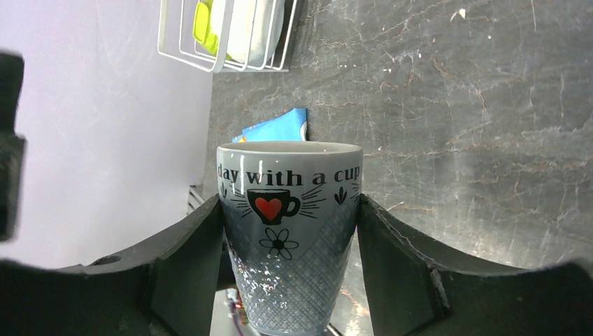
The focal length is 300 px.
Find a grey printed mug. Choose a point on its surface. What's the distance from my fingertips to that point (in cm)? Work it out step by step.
Where the fingertips would meet: at (291, 203), depth ~ 15.0 cm
Grey printed mug: at (289, 181), depth ~ 11.4 cm
Forward = object depth - fingertip depth = 11.4 - 15.0 = -3.6 cm
Right of the fingertips ~ -0.1 cm
Down from the fingertips ~ -1.2 cm
Distance = sqrt(forward**2 + right**2 + down**2) = sqrt((-3.6)**2 + (-0.1)**2 + (-1.2)**2) = 3.8 cm
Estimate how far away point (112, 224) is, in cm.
68.3
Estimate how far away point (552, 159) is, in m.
0.189
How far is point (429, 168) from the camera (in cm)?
25.5
